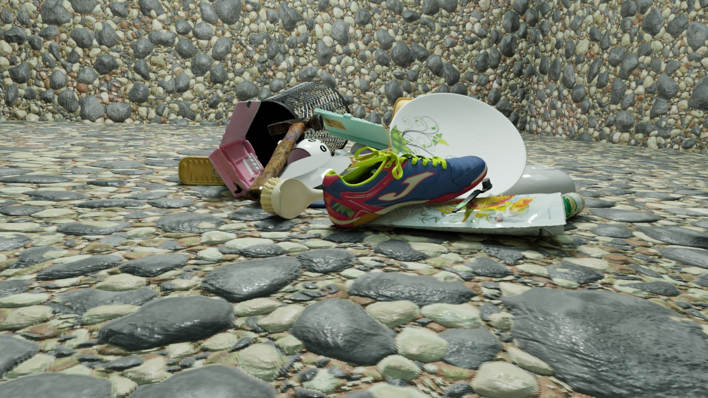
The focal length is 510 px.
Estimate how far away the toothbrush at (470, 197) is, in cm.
70.4
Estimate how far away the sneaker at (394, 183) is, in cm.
70.2
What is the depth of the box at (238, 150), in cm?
94.8
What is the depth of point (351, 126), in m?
1.051
